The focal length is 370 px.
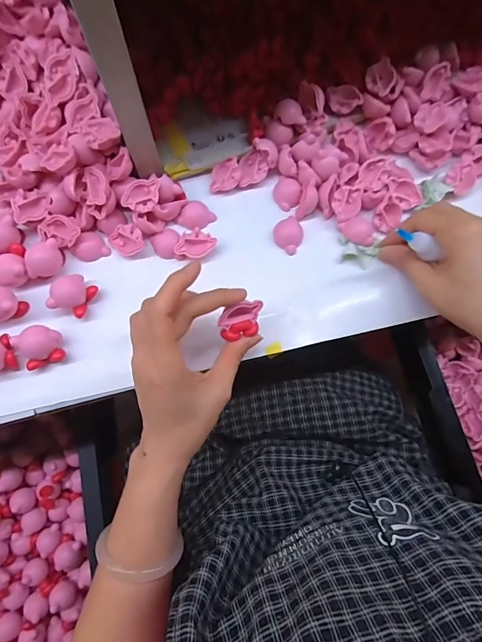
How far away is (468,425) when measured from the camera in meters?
0.456

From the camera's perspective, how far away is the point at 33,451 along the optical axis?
0.490m

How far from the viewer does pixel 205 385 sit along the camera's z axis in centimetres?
27.7

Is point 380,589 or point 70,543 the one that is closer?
point 380,589

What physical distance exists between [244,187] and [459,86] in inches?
9.32

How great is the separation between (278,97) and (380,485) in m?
0.379

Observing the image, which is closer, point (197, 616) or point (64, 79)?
point (197, 616)

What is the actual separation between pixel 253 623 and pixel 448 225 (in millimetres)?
302

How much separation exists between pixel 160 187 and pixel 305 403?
0.264 m

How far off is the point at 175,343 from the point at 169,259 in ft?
0.424

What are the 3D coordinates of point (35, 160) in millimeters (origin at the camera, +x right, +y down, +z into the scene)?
(-177, -139, 321)

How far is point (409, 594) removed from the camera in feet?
0.689

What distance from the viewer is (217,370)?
284 millimetres

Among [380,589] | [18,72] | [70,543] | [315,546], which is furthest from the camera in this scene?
[70,543]

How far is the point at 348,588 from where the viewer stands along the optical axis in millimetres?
215

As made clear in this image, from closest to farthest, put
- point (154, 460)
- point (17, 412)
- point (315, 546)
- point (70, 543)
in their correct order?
point (315, 546) → point (154, 460) → point (17, 412) → point (70, 543)

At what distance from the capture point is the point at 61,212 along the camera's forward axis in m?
0.340

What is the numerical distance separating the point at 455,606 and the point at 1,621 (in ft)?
1.678

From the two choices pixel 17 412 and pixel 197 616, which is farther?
pixel 17 412

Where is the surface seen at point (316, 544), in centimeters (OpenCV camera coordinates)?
(5.1, 15.1, 25.1)

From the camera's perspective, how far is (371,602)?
208mm

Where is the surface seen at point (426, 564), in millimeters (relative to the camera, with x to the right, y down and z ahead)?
(111, 146, 223)

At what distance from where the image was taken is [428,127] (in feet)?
1.177
